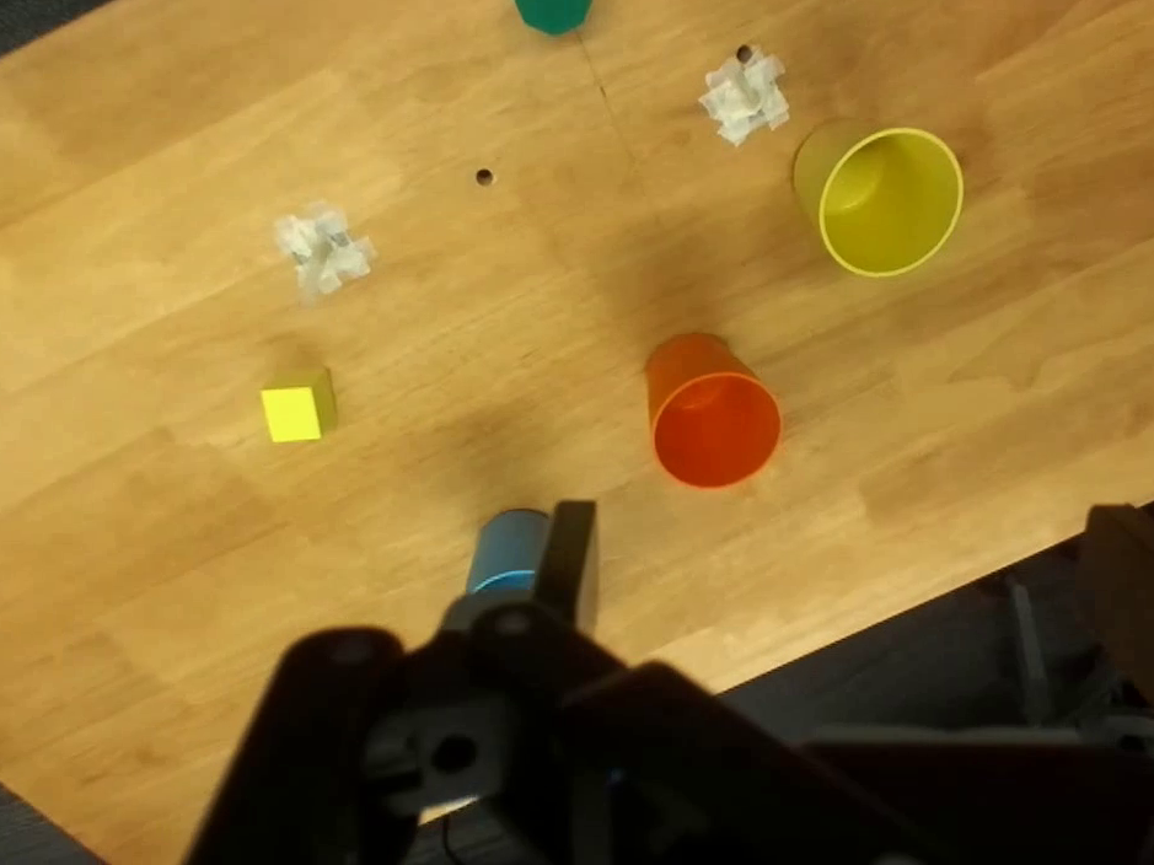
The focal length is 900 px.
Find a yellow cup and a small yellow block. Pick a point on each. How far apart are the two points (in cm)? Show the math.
Yellow cup: at (878, 178), depth: about 53.8 cm
Small yellow block: at (299, 396), depth: about 52.1 cm
Difference across the image: about 36.3 cm
Depth difference = 53.8 - 52.1 = 1.7 cm
Distance = sqrt(difference across the image^2 + depth difference^2) = sqrt(36.3^2 + 1.7^2) = 36.3 cm
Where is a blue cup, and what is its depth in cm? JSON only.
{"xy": [511, 537], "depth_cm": 57.7}
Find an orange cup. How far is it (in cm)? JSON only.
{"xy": [714, 406], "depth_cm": 59.1}
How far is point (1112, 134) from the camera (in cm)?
55.6
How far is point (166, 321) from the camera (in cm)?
51.6
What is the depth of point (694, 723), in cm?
8.9
